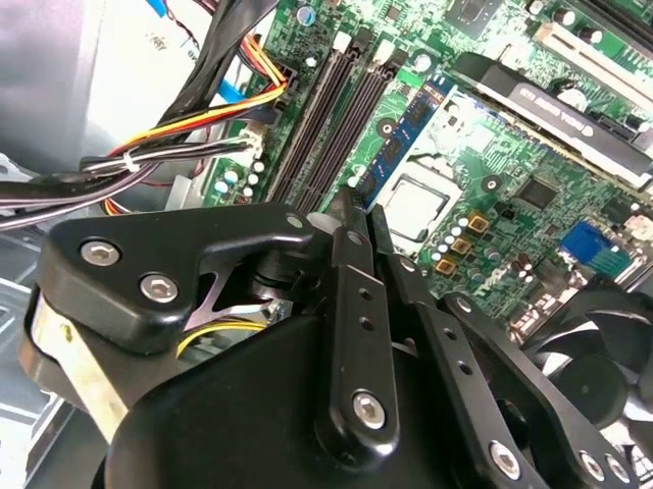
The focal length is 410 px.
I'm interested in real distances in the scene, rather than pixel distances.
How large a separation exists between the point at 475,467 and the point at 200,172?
233mm

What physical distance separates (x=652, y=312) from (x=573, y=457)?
0.161 metres

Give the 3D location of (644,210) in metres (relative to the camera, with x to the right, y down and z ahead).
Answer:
(0.186, -0.018, 0.233)

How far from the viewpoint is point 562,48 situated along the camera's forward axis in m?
0.196

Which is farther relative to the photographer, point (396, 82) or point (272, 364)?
point (396, 82)

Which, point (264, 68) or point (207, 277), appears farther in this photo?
point (264, 68)

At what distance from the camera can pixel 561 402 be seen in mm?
93

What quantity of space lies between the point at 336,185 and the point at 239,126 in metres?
0.068

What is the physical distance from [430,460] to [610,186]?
0.250 metres

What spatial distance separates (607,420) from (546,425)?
135mm

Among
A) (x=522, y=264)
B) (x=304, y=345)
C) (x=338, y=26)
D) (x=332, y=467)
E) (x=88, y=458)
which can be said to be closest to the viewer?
(x=332, y=467)

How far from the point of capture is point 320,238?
4.96 inches

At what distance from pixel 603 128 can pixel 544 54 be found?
72mm

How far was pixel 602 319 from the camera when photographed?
215 millimetres

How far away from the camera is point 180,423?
5.8 cm

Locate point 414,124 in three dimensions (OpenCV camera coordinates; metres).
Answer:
(0.048, -0.063, 0.217)

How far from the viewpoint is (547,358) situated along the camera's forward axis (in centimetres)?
23.9

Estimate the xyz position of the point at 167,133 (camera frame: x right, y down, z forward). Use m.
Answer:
(-0.072, -0.049, 0.184)

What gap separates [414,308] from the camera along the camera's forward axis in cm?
10.2

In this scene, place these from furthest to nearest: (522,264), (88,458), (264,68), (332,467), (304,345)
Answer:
(522,264)
(88,458)
(264,68)
(304,345)
(332,467)

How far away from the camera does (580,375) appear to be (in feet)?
0.676

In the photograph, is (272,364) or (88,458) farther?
(88,458)

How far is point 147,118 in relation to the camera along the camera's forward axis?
0.249 meters
